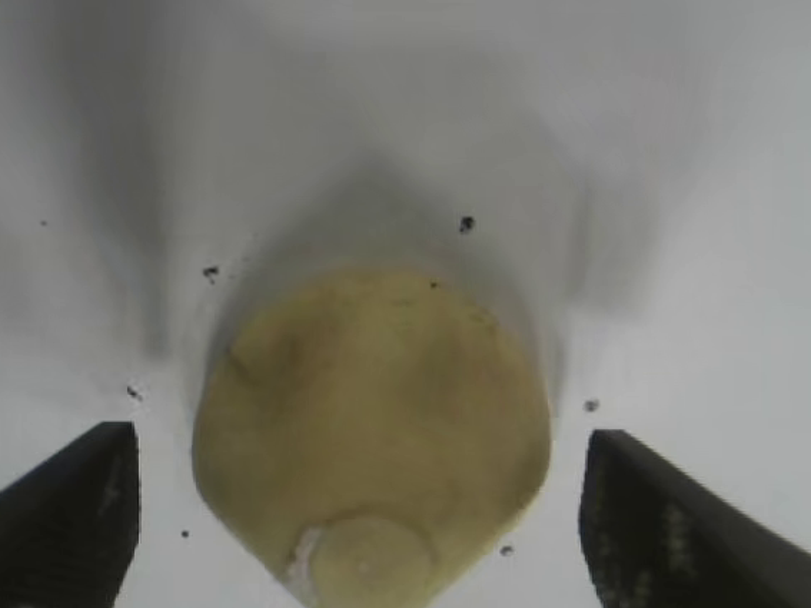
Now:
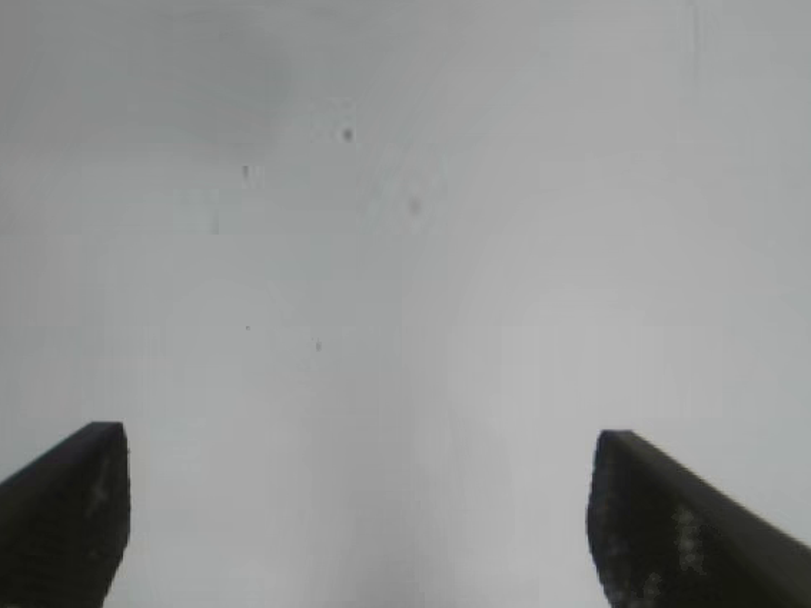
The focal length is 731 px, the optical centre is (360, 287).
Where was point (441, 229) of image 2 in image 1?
hidden
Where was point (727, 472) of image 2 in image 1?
out of view
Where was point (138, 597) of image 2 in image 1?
out of view
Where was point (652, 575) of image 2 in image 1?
on the gripper
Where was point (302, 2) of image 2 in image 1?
out of view
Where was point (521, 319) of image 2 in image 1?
out of view
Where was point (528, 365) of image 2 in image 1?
out of view
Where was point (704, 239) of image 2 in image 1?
out of view
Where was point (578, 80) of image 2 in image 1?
out of view
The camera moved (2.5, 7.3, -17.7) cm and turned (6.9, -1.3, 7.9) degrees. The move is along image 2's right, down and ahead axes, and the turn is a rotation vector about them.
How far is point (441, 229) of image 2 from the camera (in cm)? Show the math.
In image 1: hidden, so can't triangulate
Estimated depth ≈ 31.8 cm
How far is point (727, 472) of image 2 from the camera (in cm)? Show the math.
In image 1: out of view, so can't triangulate
Estimated depth ≈ 33.4 cm
